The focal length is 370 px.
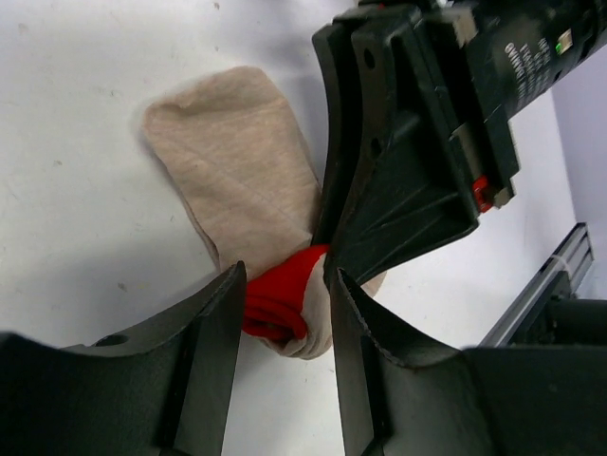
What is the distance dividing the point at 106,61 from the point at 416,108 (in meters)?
0.12

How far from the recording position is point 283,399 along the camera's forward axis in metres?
0.19

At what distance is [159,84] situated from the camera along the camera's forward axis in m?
0.16

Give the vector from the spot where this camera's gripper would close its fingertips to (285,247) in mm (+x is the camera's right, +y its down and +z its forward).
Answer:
(-3, -9, 41)

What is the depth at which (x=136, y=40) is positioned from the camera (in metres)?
0.16

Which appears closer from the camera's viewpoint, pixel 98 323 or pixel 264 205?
pixel 98 323

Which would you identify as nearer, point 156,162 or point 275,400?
point 156,162

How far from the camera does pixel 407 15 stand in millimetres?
122

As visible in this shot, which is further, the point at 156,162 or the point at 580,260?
the point at 580,260

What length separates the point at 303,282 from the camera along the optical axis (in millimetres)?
169

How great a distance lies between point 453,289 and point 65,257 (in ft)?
0.94

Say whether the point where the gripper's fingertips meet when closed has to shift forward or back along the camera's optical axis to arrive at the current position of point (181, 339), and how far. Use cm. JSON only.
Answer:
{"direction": "back", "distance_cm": 7.3}

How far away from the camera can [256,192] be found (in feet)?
0.62

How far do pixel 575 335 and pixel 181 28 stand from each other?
0.48m

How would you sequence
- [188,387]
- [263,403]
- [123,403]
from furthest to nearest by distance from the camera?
1. [263,403]
2. [188,387]
3. [123,403]

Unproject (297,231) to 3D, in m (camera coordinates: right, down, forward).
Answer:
(-0.002, 0.000, 0.193)

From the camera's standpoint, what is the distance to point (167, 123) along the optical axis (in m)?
0.16

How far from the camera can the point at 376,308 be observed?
10.1 centimetres

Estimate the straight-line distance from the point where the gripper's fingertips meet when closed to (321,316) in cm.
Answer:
3.2

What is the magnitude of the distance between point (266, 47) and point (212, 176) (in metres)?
0.09

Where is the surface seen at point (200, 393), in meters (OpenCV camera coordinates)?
(-0.024, 0.038, 0.086)

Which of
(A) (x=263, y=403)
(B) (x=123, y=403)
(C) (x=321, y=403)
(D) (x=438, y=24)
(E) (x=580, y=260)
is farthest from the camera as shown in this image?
(E) (x=580, y=260)

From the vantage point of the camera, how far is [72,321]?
132 millimetres

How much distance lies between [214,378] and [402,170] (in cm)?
11.1

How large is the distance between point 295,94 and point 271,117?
0.03 m

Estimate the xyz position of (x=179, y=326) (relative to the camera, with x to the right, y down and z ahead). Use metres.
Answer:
(-0.028, 0.022, 0.085)

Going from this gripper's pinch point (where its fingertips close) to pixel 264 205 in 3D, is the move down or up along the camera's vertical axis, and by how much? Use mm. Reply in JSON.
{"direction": "up", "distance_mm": 30}
